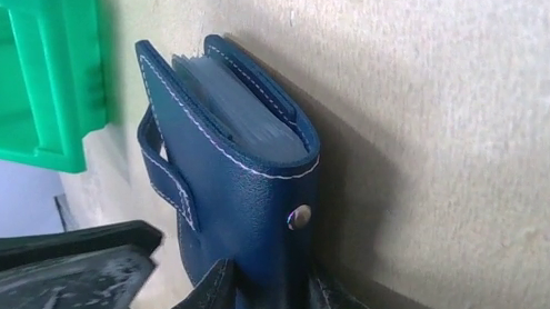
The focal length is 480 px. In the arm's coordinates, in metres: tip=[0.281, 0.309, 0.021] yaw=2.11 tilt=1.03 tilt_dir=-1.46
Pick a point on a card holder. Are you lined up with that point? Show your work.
Card holder: at (236, 177)
Where the gripper would land if lowered straight down: (303, 254)
Error right in the picture ~ 0.012 m (measured in the arm's xy plane; from this camera angle, the point appears left of the landing spot)
Error up in the picture ~ 0.041 m
Picture right, in the arm's axes = (cos(yaw), sin(yaw)) = (cos(2.11), sin(2.11)) = (-0.513, 0.858)
Picture up, in the arm's axes = (-sin(yaw), cos(yaw)) = (-0.858, -0.513)
Move = error right * picture right + error up * picture up = 0.012 * (-0.513, 0.858) + 0.041 * (-0.858, -0.513) = (-0.041, -0.011) m
New position = tip + move = (0.281, 0.309) + (-0.041, -0.011) = (0.240, 0.298) m
Length of the move = sqrt((-0.041)**2 + (-0.011)**2) = 0.042 m
Lined up (within 0.02 m)? 0.042 >= 0.02, so no
